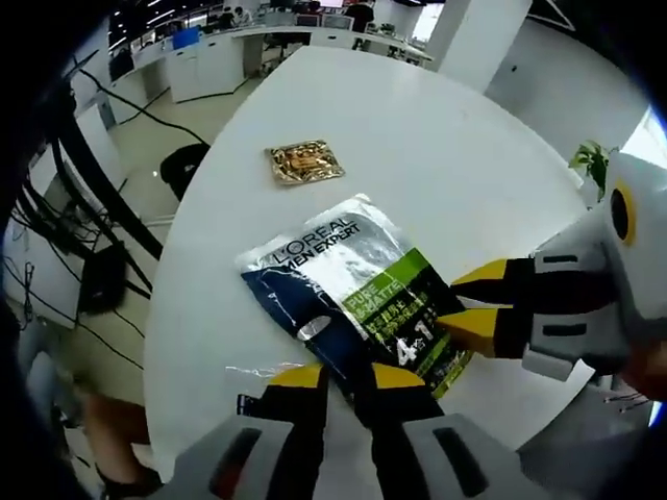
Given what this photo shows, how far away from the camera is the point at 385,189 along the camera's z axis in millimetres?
195

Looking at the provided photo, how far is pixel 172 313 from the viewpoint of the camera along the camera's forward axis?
0.379 feet

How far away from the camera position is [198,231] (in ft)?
0.474

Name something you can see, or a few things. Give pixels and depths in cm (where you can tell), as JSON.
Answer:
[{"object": "green plant", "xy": [589, 161]}, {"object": "small gold sachet", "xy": [303, 163], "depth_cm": 19.0}, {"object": "round white table", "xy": [417, 135], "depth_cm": 26.0}]

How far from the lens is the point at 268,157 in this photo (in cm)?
18.9

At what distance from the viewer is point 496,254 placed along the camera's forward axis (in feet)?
0.613

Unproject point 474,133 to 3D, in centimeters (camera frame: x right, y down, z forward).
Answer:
(26.5, -26.2, 33.1)

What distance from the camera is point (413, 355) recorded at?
0.129 metres

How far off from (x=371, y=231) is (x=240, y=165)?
5.55 inches

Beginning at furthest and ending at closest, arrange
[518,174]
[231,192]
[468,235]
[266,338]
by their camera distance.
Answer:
[518,174]
[468,235]
[231,192]
[266,338]

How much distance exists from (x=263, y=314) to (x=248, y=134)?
7.95 inches

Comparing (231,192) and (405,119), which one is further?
(405,119)

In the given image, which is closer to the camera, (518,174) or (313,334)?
(313,334)

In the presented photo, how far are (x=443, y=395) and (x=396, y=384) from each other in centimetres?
7.8

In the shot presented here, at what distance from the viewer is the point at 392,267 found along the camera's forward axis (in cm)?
15.5

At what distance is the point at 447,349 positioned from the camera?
0.134m

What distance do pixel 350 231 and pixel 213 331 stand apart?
121 millimetres

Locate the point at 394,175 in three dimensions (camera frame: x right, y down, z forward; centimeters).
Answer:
(5.1, -8.9, 20.7)
